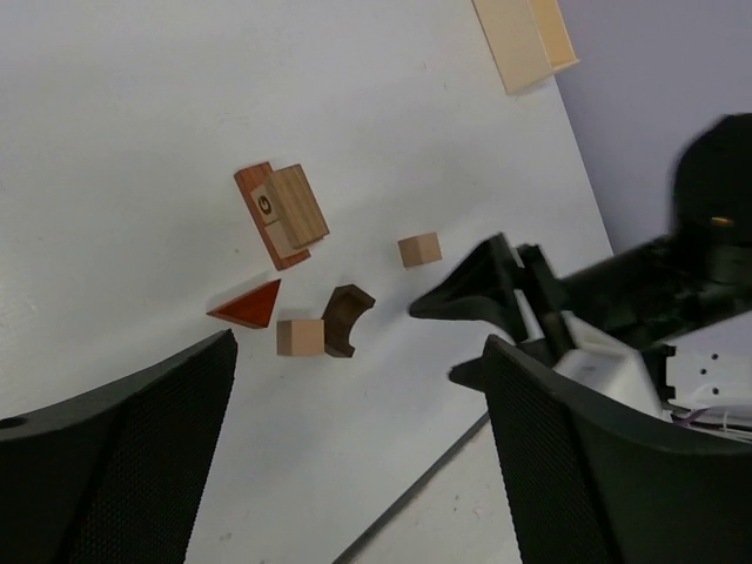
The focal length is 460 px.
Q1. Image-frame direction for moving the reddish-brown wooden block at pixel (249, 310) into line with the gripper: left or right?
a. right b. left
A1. a. right

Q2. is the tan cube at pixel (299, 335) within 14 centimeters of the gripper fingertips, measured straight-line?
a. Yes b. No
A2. b. No

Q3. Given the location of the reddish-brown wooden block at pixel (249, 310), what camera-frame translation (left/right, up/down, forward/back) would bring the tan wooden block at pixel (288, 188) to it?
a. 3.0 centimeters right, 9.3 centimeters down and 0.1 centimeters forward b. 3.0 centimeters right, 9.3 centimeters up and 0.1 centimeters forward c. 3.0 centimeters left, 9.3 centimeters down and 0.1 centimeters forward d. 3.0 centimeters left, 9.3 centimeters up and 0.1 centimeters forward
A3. c. 3.0 centimeters left, 9.3 centimeters down and 0.1 centimeters forward

